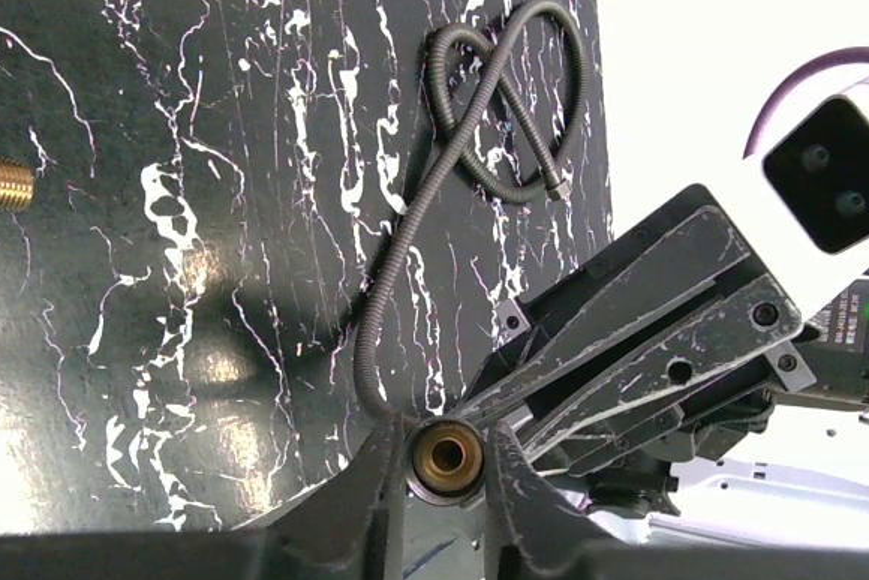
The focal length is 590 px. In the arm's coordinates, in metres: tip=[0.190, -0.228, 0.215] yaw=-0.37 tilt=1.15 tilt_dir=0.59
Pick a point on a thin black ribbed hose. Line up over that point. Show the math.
Thin black ribbed hose: pixel (420, 212)
Where the gripper would land: (101, 383)
Gap right in the picture ~ 0.220 m
Gap up in the picture ~ 0.119 m
Picture right, in the arm's axes = (cos(yaw), sin(yaw)) = (cos(-0.37), sin(-0.37)) = (0.932, -0.362)
Picture up, in the arm's axes = (-sin(yaw), cos(yaw)) = (0.362, 0.932)
Move = gap right * picture right + gap up * picture up = 0.220 * (0.932, -0.362) + 0.119 * (0.362, 0.932) = (0.248, 0.031) m
Goal = tip + move = (0.190, -0.228) + (0.248, 0.031) = (0.438, -0.197) m
Length of the move = sqrt(0.248**2 + 0.031**2) = 0.250 m
Lined up to begin with (within 0.02 m)? 0.250 >= 0.02, so no
